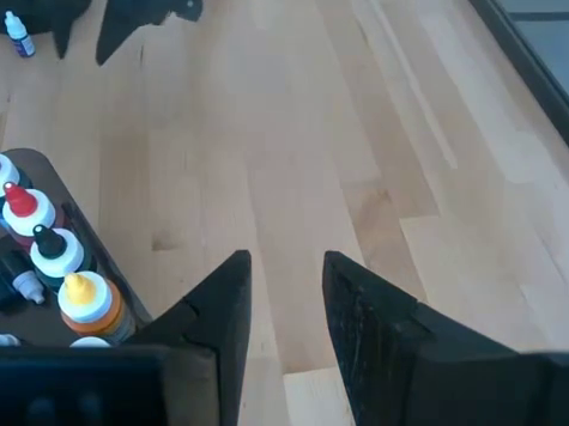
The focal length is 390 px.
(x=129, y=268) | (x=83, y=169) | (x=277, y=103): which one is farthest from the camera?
(x=277, y=103)

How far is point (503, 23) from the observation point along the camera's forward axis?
0.576 m

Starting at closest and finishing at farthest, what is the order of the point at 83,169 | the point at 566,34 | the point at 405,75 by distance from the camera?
the point at 83,169
the point at 405,75
the point at 566,34

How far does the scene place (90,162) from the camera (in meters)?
0.360

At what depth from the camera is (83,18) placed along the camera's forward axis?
45.4cm

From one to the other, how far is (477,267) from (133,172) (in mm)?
338

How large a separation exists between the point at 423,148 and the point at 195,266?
282 millimetres

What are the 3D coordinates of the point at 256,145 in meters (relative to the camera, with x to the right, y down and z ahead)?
(-0.030, -0.071, 0.407)

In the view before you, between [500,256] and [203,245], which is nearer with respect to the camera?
[203,245]

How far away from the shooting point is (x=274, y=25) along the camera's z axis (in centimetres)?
51.0

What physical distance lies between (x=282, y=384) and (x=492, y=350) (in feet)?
0.851

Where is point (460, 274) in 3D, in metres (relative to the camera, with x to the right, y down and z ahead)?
(0.161, 0.057, 0.376)

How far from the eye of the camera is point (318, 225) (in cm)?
37.3

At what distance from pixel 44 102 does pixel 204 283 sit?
40.3cm

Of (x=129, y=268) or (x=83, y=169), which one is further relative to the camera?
(x=83, y=169)

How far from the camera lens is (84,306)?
0.203 metres

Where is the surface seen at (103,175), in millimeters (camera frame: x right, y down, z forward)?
(-173, -36, 355)

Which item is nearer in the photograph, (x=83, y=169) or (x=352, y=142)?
(x=83, y=169)

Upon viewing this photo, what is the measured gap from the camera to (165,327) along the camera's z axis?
64mm

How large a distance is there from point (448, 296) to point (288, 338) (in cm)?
15.3

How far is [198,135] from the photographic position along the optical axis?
39.9cm

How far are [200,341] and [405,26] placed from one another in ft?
1.962

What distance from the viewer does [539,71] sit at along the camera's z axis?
53.3cm
